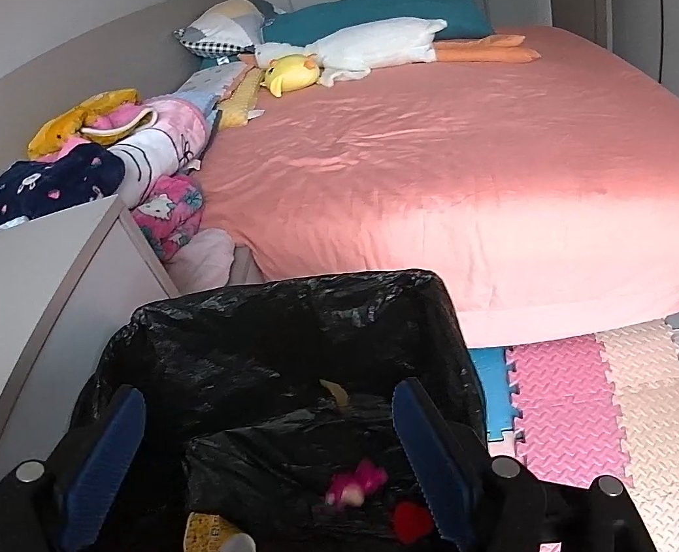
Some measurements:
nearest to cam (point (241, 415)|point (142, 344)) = point (142, 344)
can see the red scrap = Y
